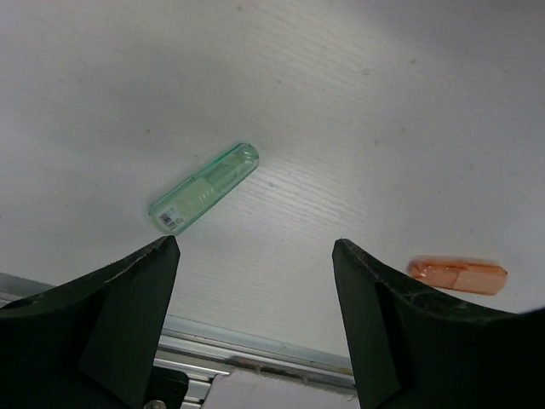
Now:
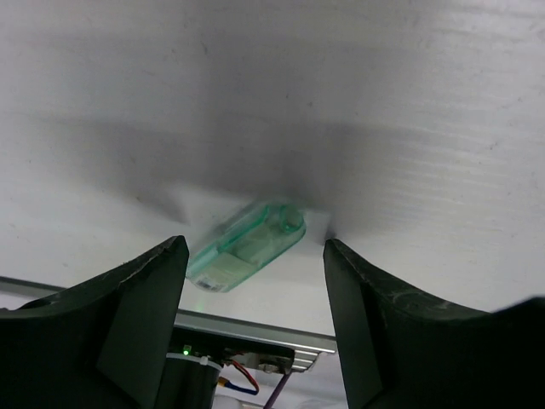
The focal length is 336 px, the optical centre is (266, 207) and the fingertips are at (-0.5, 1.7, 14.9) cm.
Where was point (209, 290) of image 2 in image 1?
[167, 225]
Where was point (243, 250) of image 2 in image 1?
[214, 174]
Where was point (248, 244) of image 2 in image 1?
[220, 168]
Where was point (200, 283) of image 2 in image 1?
[163, 216]
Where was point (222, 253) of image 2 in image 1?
[197, 179]
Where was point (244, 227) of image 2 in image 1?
[222, 154]
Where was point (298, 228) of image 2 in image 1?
[256, 158]
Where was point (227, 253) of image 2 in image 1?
[202, 178]
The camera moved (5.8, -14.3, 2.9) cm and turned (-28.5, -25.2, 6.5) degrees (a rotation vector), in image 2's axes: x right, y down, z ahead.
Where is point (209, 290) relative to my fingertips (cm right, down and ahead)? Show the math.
In image 1: (167, 225)
Lens distortion: small
Without the rotation = (167, 225) rotated by (28.5, 25.2, -6.5) degrees = (311, 50)
Disparity in y = 50 − 290 = -240 px
Pixels from centre = 50 − 207 = -157 px
Depth = (focal length × move down − pixels from centre × move ahead) / disparity = (336 × (-14.3) − (-157) × 2.9) / (-240) = (-4804.8 − (-455.3)) / (-240) = -4349.5 / (-240) = 18.1 cm
Right of the camera = (x − centre x) × depth / focal length = (209 − 266) × 18.1 / 336 = -3.1 cm
Down from the camera = (y − centre y) × depth / focal length = (290 − 207) × 18.1 / 336 = 4.5 cm
From the fingertips = (right, down, depth) − fingertips = (-3.1, 4.5, 18.1) − (-0.5, 1.7, 14.9) = (-2.6, 2.8, 3.2) cm
Would the fingertips close on that exact spot? no
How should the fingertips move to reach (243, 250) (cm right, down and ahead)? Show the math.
In image 1: (214, 174)
Lens distortion: small
Without the rotation = (214, 174) rotated by (28.5, 25.2, -6.5) degrees = (357, -29)
Disparity in y = -29 − 250 = -279 px
Pixels from centre = -29 − 207 = -236 px
Depth = (focal length × move down − pixels from centre × move ahead) / disparity = (336 × (-14.3) − (-236) × 2.9) / (-279) = (-4804.8 − (-684.4)) / (-279) = -4120.4 / (-279) = 14.8 cm
Right of the camera = (x − centre x) × depth / focal length = (243 − 266) × 14.8 / 336 = -1.0 cm
Down from the camera = (y − centre y) × depth / focal length = (250 − 207) × 14.8 / 336 = 1.9 cm
From the fingertips = (right, down, depth) − fingertips = (-1.0, 1.9, 14.8) − (-0.5, 1.7, 14.9) = (-0.5, 0.2, -0.1) cm
Would the fingertips close on that exact spot? yes
